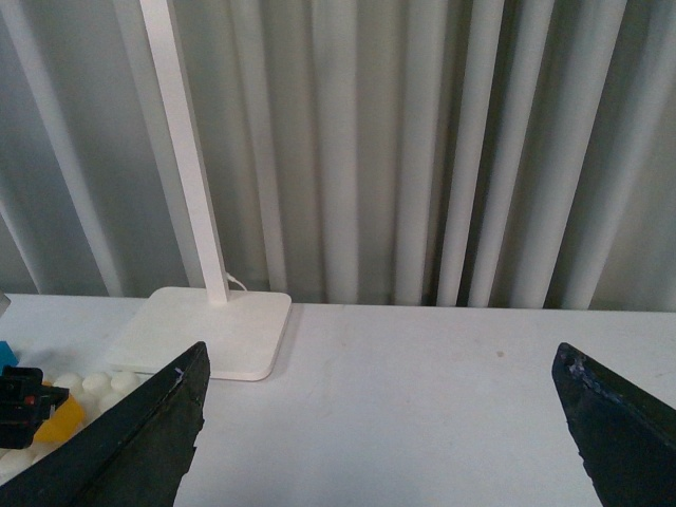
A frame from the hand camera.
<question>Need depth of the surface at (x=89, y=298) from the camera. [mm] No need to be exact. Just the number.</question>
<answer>636</answer>
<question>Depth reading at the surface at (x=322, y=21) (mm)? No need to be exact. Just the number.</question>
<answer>462</answer>
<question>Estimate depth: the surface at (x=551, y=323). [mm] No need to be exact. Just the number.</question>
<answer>566</answer>
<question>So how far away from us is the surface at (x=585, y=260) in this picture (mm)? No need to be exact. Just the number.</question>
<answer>560</answer>
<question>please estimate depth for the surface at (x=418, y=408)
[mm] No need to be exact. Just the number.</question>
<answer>443</answer>
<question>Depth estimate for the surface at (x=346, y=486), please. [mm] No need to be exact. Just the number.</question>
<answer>371</answer>
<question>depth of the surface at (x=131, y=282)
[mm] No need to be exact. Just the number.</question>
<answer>675</answer>
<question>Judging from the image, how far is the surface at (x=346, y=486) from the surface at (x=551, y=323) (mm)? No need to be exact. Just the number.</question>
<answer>361</answer>
